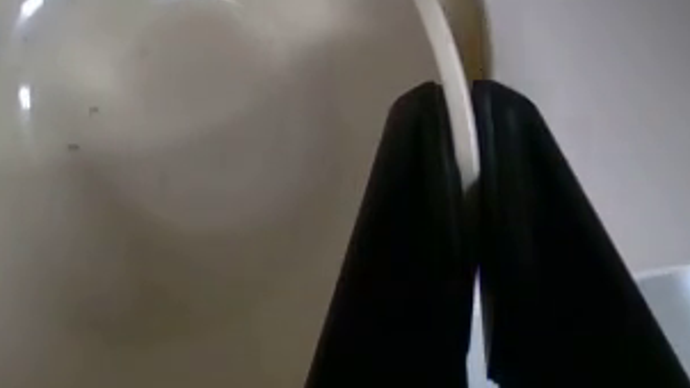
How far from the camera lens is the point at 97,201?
18.3 centimetres

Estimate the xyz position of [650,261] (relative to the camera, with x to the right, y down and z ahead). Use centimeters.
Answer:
(7.9, 1.7, 19.0)

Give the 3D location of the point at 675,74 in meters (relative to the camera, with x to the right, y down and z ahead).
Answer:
(0.082, -0.030, 0.178)

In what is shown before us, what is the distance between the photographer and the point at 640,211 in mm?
185

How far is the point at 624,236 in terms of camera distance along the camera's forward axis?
0.618 feet

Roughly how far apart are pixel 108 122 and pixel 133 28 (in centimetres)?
2.3

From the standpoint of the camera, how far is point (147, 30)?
17.3cm

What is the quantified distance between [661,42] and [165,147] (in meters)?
0.12

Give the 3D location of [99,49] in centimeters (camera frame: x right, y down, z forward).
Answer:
(-5.6, -3.4, 17.6)

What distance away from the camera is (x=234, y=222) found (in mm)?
179

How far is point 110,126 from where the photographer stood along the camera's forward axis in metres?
0.18

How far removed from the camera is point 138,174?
0.18 meters

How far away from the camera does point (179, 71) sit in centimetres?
17.4

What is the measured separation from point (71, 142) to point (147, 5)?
37 millimetres

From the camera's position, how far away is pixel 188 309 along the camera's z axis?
0.18 meters

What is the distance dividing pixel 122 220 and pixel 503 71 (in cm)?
9.9
